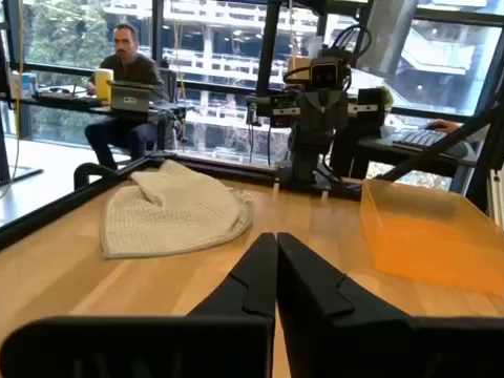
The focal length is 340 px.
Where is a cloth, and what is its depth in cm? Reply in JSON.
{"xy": [174, 214], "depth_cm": 54.3}
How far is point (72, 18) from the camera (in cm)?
350.8
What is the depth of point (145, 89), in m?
2.09
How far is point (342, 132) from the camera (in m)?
1.14
